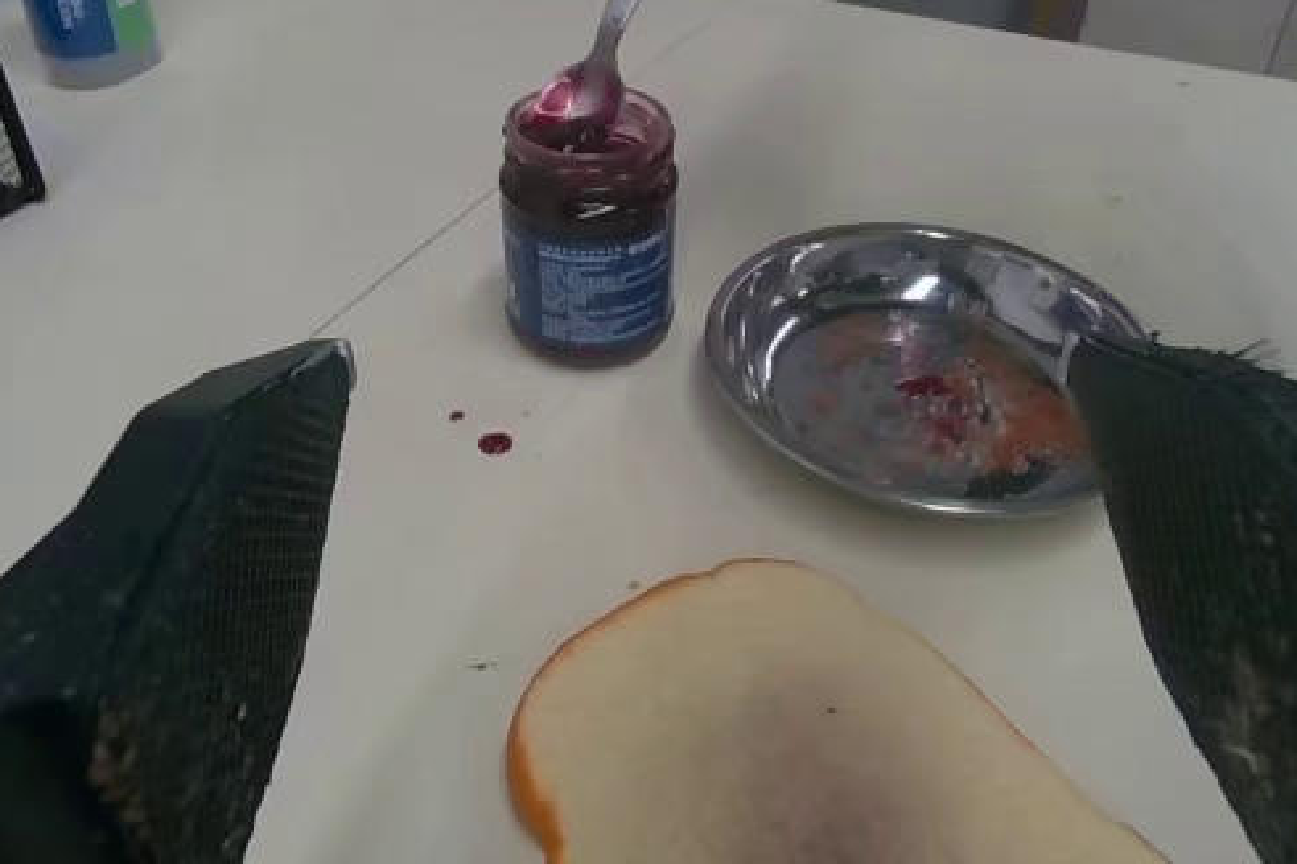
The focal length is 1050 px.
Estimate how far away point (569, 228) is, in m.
0.320
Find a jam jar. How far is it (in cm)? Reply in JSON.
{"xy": [587, 207], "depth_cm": 31.6}
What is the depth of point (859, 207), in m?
0.438
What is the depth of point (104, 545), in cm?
6.4
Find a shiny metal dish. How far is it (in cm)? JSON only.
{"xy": [894, 352], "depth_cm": 35.0}
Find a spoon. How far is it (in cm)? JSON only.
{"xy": [582, 99], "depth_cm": 32.7}
